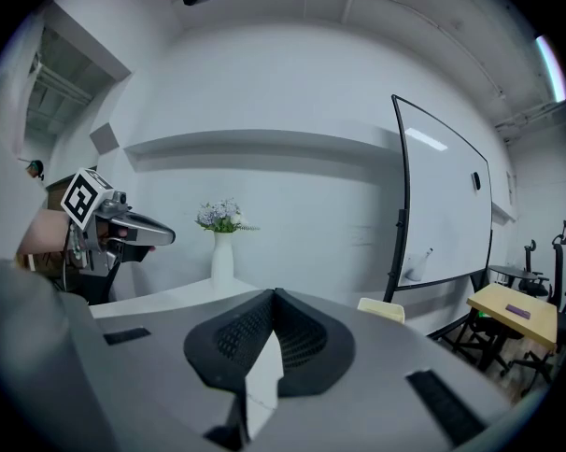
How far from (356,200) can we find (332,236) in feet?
0.834

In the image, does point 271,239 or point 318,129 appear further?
point 271,239

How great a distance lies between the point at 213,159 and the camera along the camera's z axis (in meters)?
0.738

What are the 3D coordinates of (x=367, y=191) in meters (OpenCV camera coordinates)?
(0.505, -0.200, 0.757)

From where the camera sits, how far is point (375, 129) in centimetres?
58.7

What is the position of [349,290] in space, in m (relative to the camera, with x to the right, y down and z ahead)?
(0.416, 0.406, 0.793)

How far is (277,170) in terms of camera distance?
0.748m

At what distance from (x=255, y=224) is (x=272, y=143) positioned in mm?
464

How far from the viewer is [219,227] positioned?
476mm

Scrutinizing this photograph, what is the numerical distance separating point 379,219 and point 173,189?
1.307m

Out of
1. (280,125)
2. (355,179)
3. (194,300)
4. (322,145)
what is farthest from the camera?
(355,179)

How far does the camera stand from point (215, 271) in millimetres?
526

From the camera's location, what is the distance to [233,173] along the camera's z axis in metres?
0.746

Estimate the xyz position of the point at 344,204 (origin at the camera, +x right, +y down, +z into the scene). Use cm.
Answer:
(34.9, -11.8, 76.2)

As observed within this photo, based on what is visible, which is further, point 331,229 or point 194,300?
point 331,229

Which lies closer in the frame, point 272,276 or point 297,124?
point 297,124

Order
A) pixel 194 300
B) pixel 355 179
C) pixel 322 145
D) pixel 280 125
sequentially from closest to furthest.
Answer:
1. pixel 194 300
2. pixel 280 125
3. pixel 322 145
4. pixel 355 179

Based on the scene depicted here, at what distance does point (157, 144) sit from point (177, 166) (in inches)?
8.43

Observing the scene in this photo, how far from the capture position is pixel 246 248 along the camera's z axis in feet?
2.537

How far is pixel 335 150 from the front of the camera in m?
0.717

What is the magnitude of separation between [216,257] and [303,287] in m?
0.523

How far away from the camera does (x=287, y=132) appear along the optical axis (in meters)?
0.598

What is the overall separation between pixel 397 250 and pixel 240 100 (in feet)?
3.388
